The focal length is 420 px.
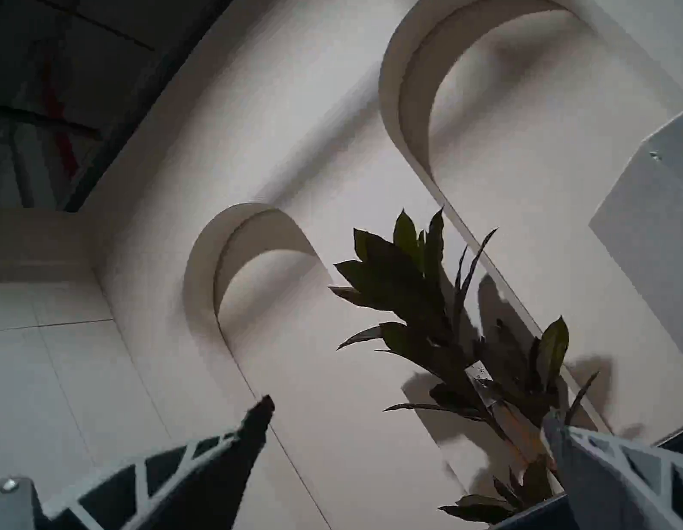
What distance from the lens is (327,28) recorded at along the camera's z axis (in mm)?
1690

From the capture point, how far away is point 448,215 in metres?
1.419

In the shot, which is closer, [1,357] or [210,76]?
[1,357]

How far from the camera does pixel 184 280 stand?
204.1 centimetres

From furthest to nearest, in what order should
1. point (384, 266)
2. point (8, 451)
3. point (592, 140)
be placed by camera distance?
point (8, 451) → point (592, 140) → point (384, 266)

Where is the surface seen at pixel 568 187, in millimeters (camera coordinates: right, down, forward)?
(774, -284, 1356)

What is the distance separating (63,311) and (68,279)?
206 mm

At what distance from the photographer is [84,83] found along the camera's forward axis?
365.6 centimetres

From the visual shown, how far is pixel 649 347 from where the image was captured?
1187 millimetres

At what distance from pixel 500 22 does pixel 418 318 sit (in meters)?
1.195

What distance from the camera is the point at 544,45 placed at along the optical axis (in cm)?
141.6

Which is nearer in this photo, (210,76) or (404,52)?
(404,52)

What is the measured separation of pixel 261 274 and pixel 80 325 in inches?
37.55

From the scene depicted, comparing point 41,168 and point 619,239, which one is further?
point 41,168

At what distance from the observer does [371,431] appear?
1689 millimetres

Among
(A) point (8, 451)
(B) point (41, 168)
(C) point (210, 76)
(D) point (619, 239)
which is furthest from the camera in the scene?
(B) point (41, 168)

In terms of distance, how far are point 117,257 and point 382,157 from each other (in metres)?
1.621

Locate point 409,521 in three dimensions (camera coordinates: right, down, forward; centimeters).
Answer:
(25.7, 105.6, 157.9)

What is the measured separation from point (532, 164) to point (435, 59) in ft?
1.929

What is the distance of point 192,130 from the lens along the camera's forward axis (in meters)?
2.066

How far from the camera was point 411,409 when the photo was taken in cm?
159.0

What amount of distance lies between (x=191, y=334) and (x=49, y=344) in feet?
2.167

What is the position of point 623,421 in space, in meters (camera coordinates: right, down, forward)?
(0.948, 0.521, 1.213)
